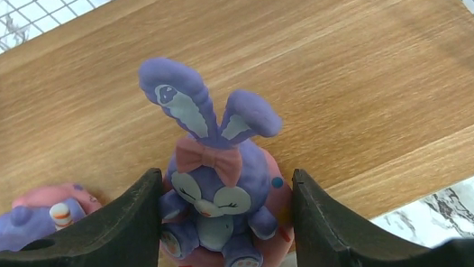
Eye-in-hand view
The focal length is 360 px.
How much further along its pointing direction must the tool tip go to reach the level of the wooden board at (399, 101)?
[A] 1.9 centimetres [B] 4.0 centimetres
B
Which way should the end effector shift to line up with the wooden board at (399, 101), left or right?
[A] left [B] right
B
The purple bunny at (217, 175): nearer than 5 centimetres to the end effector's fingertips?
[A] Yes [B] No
A
